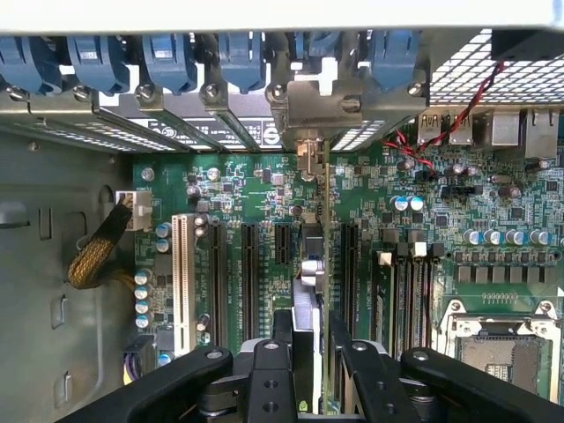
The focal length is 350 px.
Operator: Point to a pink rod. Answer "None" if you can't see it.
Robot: None
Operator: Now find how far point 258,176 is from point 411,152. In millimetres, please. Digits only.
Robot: 92
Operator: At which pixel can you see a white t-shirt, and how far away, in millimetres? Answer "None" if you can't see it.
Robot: None
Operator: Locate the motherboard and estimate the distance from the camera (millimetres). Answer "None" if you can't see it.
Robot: 265,189, 218 millimetres
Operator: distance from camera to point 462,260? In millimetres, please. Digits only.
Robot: 215
